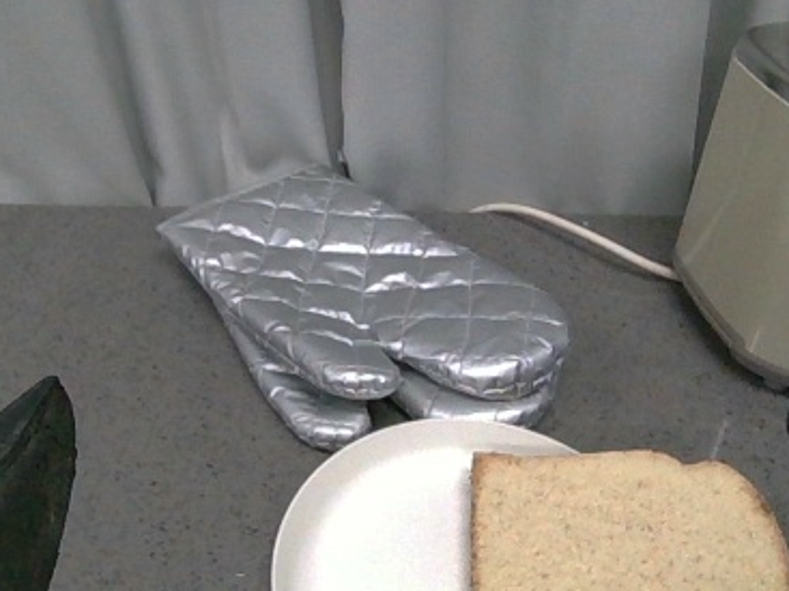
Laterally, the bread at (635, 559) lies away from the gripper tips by 4.9 inches to the right.
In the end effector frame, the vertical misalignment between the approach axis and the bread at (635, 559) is 10.1 inches down.
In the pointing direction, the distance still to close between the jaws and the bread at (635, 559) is 7.4 inches.
